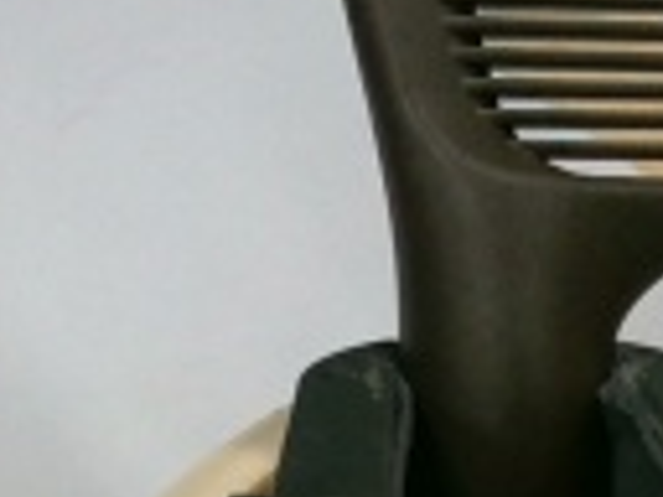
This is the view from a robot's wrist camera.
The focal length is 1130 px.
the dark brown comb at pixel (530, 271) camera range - 9.2 cm
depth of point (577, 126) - 9.5 cm
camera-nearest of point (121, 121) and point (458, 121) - Point (458, 121)
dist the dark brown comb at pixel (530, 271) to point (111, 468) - 16.5 cm
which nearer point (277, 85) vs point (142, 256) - Point (142, 256)
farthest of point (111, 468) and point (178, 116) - Point (178, 116)
